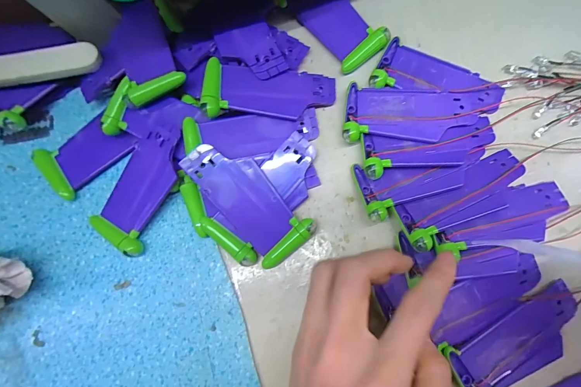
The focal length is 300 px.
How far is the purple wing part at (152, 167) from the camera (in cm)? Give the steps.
Opposite edges: (174, 97), (112, 245)
Physical span ≈ 11.0 cm
Span in the image = √((174 − 112)² + (245 − 97)²) = 160 px
Depth = focal length × physical span / span in the image = 300 × 11.0 / 160 = 20.6 cm
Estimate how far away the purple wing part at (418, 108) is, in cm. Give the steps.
Opposite edges: (346, 106), (476, 121)
Physical span ≈ 9.2 cm
Span in the image = √((476 − 346)² + (121 − 106)²) = 131 px
Depth = focal length × physical span / span in the image = 300 × 9.2 / 131 = 21.1 cm
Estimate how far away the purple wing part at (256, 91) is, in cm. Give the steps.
Opposite edges: (202, 81), (333, 103)
Physical span ≈ 9.3 cm
Span in the image = √((333 − 202)² + (103 − 81)²) = 133 px
Depth = focal length × physical span / span in the image = 300 × 9.3 / 133 = 21.0 cm
